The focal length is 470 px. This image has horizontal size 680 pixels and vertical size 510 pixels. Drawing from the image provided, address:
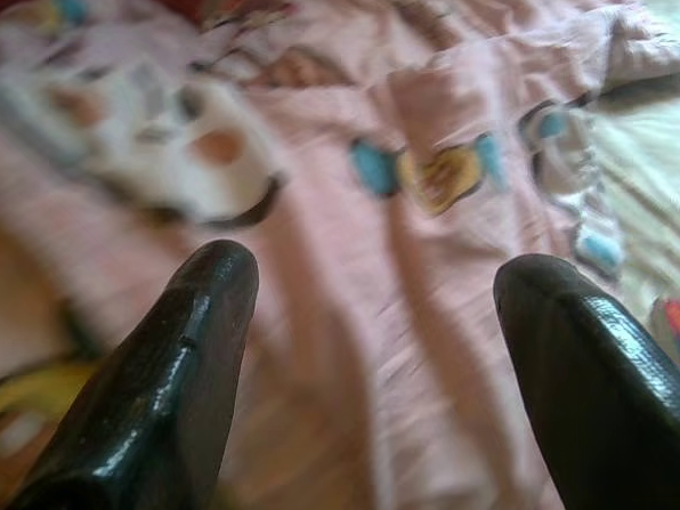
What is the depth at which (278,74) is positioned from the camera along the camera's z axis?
1.549 ft

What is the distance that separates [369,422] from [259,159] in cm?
16.0

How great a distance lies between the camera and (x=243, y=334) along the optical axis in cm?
9.6

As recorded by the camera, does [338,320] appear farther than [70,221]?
Yes

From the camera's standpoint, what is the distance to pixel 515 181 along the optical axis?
35.4 cm

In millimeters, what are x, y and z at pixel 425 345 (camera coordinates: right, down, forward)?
(49, 52, 267)

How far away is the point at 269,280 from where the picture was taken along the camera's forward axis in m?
0.234

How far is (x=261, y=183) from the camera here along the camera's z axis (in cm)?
26.3

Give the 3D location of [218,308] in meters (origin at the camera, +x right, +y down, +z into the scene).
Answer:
(-0.020, 0.009, 0.074)

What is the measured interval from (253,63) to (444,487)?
44.0 centimetres

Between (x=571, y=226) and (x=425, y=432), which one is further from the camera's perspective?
(x=571, y=226)

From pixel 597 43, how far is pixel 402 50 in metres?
0.211

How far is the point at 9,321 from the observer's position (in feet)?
0.609

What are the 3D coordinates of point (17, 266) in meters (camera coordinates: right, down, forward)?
(-0.135, 0.005, 0.192)

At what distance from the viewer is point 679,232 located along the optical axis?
1.368 ft

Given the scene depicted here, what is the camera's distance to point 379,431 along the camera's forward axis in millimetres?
231

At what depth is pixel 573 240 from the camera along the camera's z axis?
350 mm

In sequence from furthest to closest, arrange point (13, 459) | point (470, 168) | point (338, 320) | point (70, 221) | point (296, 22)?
point (296, 22) > point (470, 168) > point (338, 320) > point (70, 221) > point (13, 459)

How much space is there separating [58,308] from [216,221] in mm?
80

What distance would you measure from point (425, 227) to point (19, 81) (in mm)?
233

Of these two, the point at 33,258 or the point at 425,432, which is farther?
the point at 425,432

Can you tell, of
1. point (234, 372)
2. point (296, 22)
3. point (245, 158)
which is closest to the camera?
point (234, 372)

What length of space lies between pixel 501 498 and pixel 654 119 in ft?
1.829
